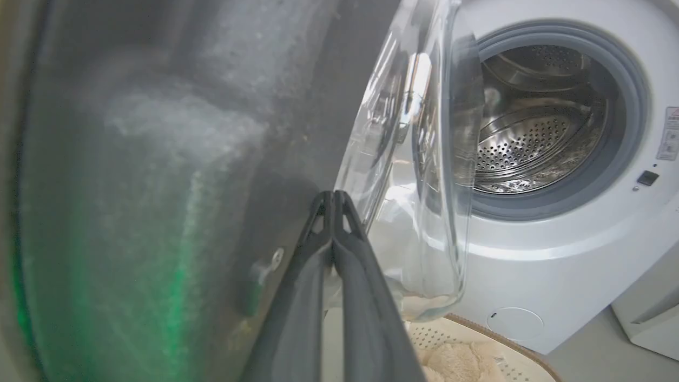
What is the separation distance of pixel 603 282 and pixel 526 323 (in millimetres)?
180

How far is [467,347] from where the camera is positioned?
490 mm

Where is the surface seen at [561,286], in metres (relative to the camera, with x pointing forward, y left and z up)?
(0.509, -0.437, -0.189)

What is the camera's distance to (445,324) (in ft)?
1.66

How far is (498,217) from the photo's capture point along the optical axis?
0.51 m

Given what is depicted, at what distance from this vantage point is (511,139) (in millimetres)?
747

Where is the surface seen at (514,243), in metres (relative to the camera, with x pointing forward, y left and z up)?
(0.520, -0.346, -0.104)

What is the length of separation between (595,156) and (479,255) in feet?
0.88

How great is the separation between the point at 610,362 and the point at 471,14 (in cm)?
91.5

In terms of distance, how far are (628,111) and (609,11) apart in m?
0.14

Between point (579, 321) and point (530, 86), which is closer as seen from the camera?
point (579, 321)

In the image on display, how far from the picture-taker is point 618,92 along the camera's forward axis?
1.178 feet

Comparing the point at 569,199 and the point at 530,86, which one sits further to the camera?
the point at 530,86

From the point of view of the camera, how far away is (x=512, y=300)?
1.853 feet

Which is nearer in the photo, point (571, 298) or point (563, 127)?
point (571, 298)

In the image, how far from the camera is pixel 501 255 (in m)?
0.53

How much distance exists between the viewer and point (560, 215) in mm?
468
